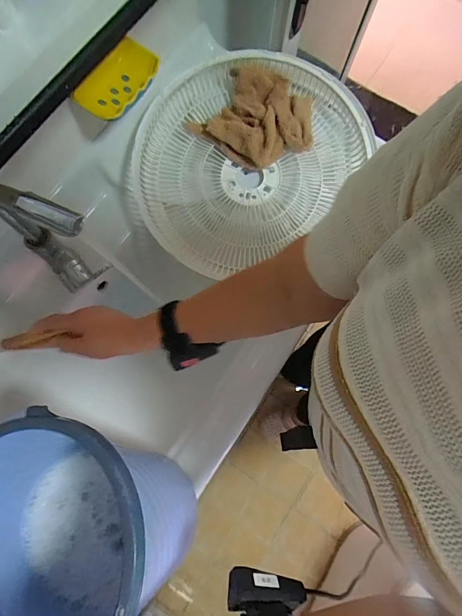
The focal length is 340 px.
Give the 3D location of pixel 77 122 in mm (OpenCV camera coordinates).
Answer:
(-225, -271, 500)

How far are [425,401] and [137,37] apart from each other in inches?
29.57

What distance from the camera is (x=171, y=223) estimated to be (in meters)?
0.60

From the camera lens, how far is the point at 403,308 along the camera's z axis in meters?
0.21

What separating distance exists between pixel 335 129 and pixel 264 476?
115.1cm

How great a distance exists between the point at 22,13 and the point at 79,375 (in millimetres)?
496

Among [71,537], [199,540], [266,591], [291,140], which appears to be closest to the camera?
[266,591]

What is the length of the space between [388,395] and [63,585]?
0.45 m

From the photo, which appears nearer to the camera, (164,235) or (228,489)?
(164,235)

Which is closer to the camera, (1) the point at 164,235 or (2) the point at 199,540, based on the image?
(1) the point at 164,235

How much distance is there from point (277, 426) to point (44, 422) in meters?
1.05

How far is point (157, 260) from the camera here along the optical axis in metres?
0.65

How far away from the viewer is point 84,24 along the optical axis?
355 millimetres

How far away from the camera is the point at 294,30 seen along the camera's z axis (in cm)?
55.3

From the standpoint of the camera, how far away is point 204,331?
0.42m

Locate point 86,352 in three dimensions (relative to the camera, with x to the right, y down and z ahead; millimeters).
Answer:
(-186, 57, 440)

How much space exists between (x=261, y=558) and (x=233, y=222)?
1213mm

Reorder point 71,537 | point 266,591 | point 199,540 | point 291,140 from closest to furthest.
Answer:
point 266,591, point 71,537, point 291,140, point 199,540

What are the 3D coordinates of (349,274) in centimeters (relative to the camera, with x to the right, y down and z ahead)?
(9.6, -2.7, 27.8)

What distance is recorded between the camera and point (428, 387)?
193 mm

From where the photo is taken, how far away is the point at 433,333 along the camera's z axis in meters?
0.19

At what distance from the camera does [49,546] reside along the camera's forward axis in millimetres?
414

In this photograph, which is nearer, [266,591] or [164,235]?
[266,591]
